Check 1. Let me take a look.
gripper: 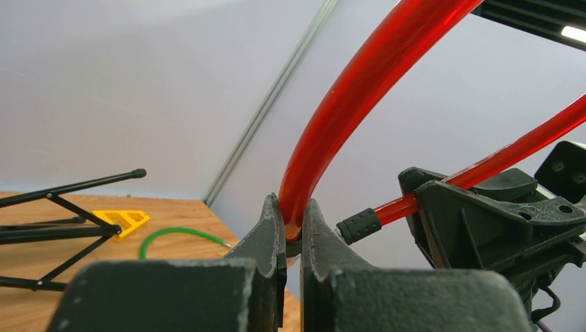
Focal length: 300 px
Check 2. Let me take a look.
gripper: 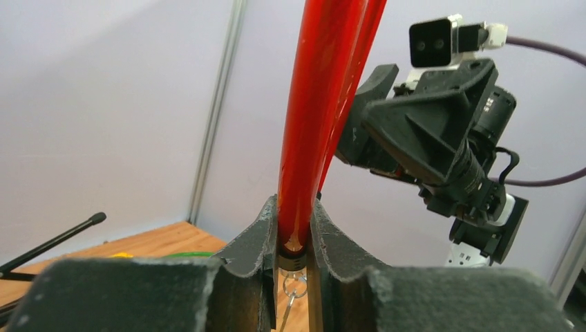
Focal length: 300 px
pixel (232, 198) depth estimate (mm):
1014
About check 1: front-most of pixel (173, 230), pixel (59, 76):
pixel (59, 76)
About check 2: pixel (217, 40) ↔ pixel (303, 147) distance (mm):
978
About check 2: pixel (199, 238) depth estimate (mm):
942
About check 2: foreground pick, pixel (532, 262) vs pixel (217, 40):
pixel (532, 262)
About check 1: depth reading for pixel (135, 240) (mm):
685
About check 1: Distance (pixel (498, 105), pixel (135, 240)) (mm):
936
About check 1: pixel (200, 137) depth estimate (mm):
924
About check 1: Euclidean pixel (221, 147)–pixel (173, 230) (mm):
332
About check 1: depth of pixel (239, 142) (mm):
1069
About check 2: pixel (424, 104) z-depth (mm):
193
